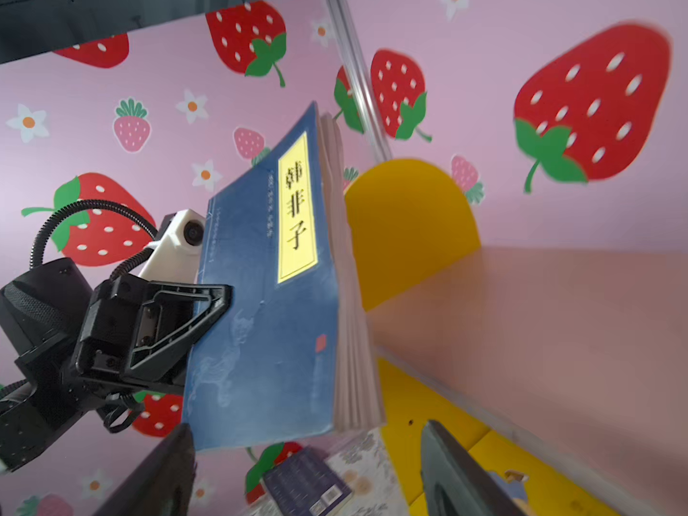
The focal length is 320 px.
Q1. how far is the hand from the navy book @ (x=272, y=362) at the finger tips
[mm]
A1. roughly 63 millimeters

